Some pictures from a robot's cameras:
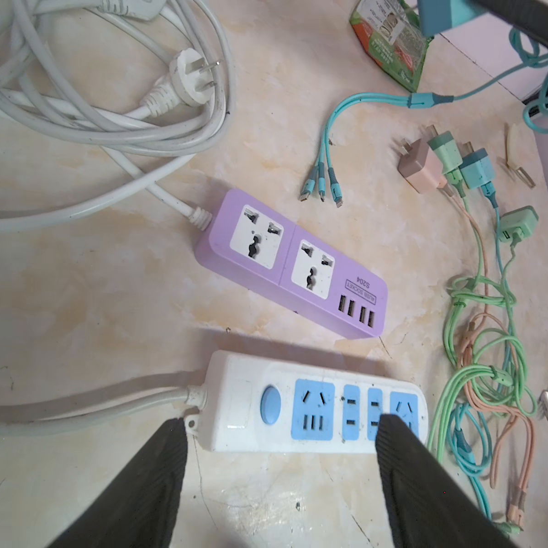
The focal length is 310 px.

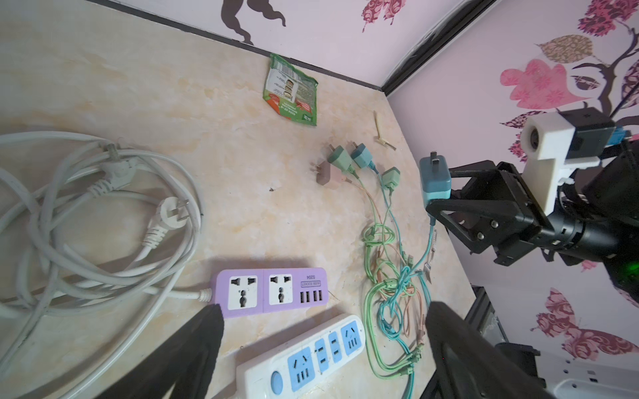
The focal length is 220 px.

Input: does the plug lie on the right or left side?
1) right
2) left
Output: 2
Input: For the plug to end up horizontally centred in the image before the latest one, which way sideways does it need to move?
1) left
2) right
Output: 1
